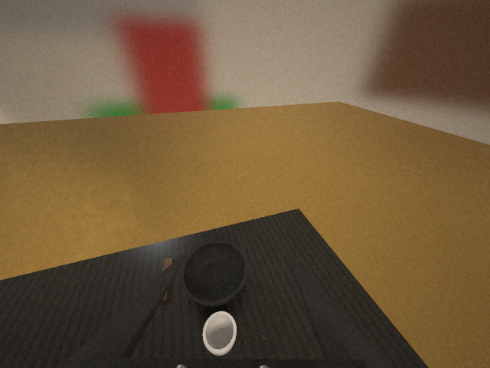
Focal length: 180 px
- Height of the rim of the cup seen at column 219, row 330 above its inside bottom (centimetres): 3.9
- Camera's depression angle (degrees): 36
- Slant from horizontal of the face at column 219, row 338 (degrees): 0
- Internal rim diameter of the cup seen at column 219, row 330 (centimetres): 4.1
